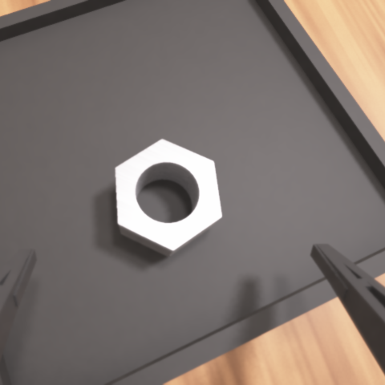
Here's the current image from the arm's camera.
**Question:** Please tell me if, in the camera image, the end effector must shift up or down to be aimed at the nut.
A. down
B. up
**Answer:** B.

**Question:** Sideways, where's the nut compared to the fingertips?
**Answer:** 0.4 centimeters right

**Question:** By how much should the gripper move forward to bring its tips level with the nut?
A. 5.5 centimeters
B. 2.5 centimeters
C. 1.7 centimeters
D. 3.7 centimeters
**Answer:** D.

